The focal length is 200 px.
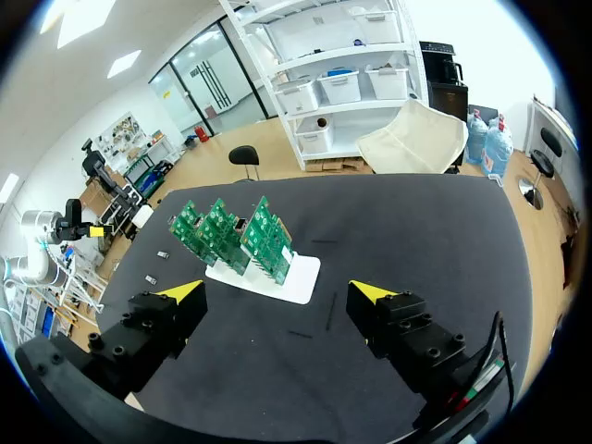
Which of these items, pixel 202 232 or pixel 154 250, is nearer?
pixel 202 232

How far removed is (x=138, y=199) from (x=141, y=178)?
1.18 metres

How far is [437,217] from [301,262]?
0.827ft

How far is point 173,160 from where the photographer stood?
155.36 inches

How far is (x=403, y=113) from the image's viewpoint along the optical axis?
2.925 ft

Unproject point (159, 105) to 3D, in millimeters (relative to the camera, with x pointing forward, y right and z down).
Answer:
(3454, -2997, -2659)

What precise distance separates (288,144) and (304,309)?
90.09 inches

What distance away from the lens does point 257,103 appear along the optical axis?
3175 millimetres

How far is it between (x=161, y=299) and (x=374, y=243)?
0.29 metres

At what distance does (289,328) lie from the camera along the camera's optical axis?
0.25 meters

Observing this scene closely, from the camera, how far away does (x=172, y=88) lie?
10.432 ft

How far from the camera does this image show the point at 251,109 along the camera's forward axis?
3315 mm

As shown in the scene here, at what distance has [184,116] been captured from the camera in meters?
3.78

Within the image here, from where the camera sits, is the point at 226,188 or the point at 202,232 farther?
the point at 226,188

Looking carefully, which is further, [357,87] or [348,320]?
[357,87]

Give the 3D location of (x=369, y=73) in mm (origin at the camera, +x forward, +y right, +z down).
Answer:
(919, 553, -919)

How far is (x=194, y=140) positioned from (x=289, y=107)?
147.05 inches

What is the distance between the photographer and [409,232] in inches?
10.66

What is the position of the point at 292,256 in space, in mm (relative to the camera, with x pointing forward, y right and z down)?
(296, 14, 63)

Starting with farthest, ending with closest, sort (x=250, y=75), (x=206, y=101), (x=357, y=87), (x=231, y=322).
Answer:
(x=206, y=101) > (x=250, y=75) > (x=357, y=87) > (x=231, y=322)

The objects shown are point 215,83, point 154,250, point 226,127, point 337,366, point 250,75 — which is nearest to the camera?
point 337,366

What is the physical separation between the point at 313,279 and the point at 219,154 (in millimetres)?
3160

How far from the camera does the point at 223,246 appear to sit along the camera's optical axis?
26.8 cm
